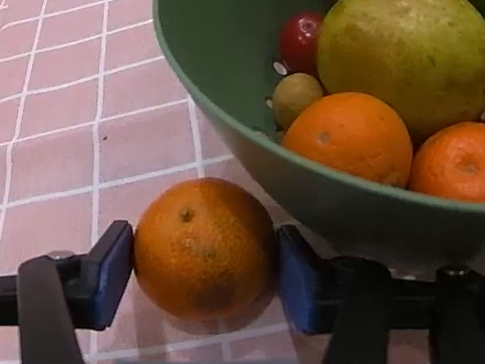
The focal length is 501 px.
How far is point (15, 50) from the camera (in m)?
0.305
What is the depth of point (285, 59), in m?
0.217
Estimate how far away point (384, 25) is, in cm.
15.3
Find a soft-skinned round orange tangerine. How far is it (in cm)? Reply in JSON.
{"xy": [204, 248], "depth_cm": 12.4}
